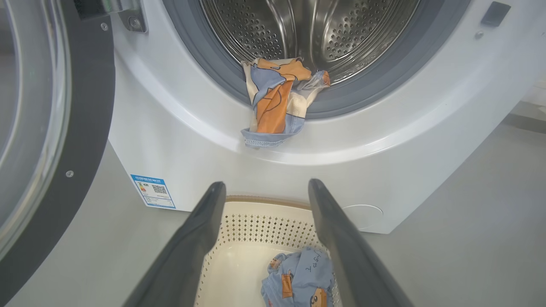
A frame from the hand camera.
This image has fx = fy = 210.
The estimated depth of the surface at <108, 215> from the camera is 48 cm.
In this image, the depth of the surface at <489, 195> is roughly 64 cm.
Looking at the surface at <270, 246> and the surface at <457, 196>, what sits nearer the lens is the surface at <270, 246>.
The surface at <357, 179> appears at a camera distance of 37 cm.
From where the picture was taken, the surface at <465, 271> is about 46 cm away.
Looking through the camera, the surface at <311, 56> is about 59 cm away.
